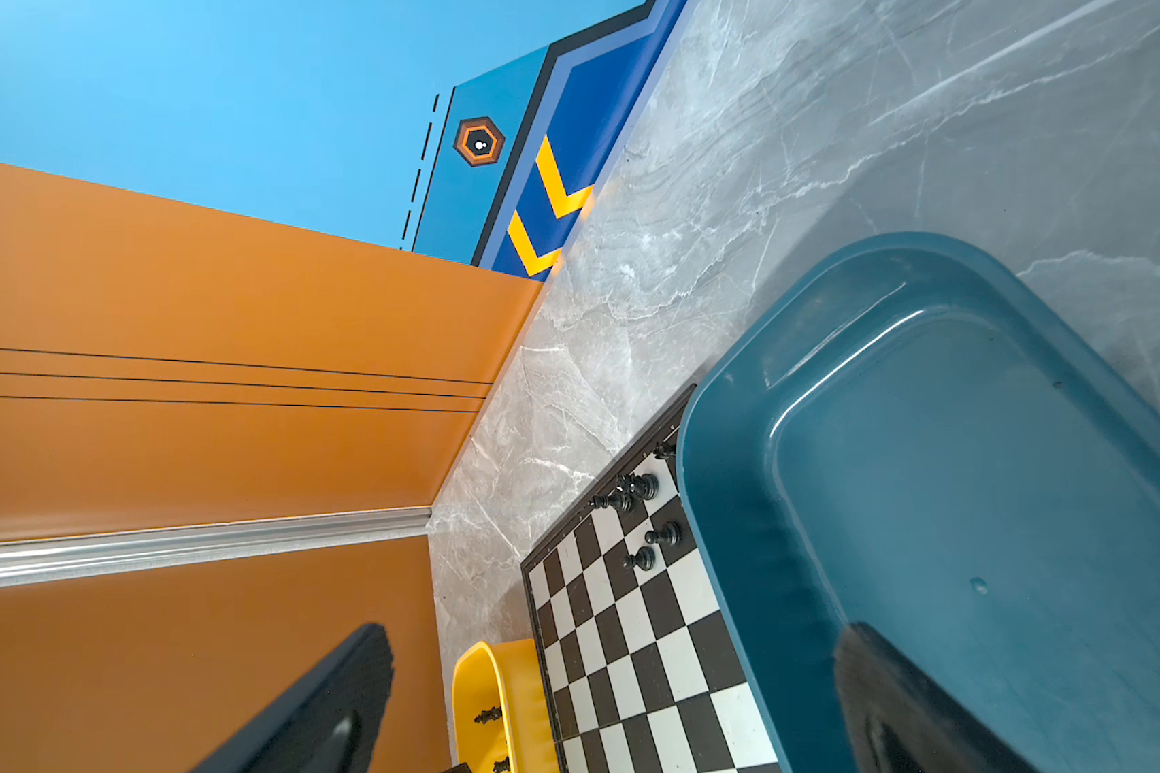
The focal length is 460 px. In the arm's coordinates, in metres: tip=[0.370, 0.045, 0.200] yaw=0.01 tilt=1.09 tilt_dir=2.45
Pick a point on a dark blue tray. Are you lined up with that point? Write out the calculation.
Dark blue tray: at (932, 478)
Going straight down, the gripper lands at: (956, 544)
Error right in the image ≈ -0.007 m
Error up in the image ≈ 0.026 m
Image right, in the arm's axes = (cos(yaw), sin(yaw)) = (cos(0.01), sin(0.01)) = (1.000, 0.010)
Image up, in the arm's axes = (-sin(yaw), cos(yaw)) = (-0.010, 1.000)
Move = error right * image right + error up * image up = -0.007 * (1.000, 0.010) + 0.026 * (-0.010, 1.000) = (-0.007, 0.026) m
Target = tip + move = (0.370, 0.045) + (-0.007, 0.026) = (0.363, 0.071) m
Length of the move = sqrt((-0.007)^2 + 0.026^2) = 0.027 m
Lined up (within 0.02 m)? 0.027 >= 0.02, so no
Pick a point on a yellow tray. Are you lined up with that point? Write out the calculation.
Yellow tray: at (514, 739)
Going straight down, the gripper lands at: (956, 544)
Error right in the image ≈ -0.334 m
Error up in the image ≈ -0.199 m
Image right, in the arm's axes = (cos(yaw), sin(yaw)) = (cos(0.01), sin(0.01)) = (1.000, 0.010)
Image up, in the arm's axes = (-sin(yaw), cos(yaw)) = (-0.010, 1.000)
Move = error right * image right + error up * image up = -0.334 * (1.000, 0.010) + (-0.199) * (-0.010, 1.000) = (-0.332, -0.202) m
Target = tip + move = (0.370, 0.045) + (-0.332, -0.202) = (0.038, -0.157) m
Length of the move = sqrt((-0.332)^2 + (-0.202)^2) = 0.389 m
Lined up (within 0.02 m)? 0.389 >= 0.02, so no
